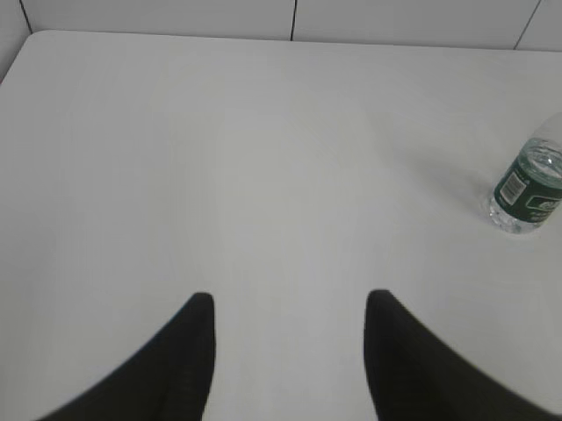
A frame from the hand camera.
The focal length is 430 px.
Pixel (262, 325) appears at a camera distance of 0.375 metres.
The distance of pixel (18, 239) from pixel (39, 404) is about 0.165 metres.
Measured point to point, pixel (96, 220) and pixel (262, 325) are 0.201 metres apart.
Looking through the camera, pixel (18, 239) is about 0.414 metres away.
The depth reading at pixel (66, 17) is 0.662 metres.
